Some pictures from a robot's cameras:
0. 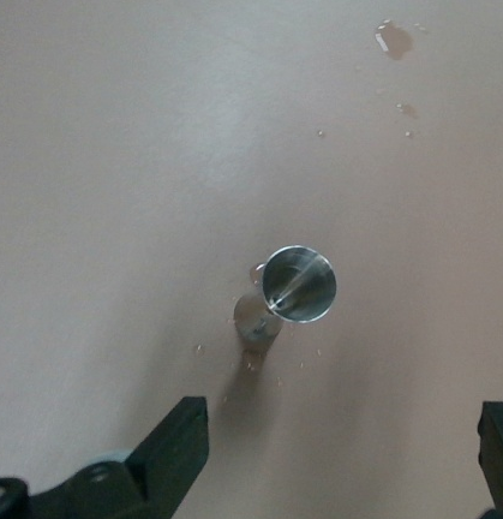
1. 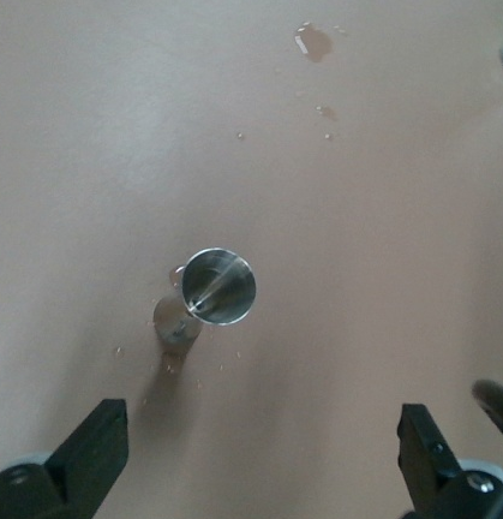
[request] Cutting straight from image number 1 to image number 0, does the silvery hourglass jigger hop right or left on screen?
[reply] right
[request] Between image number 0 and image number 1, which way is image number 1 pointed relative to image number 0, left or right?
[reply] right
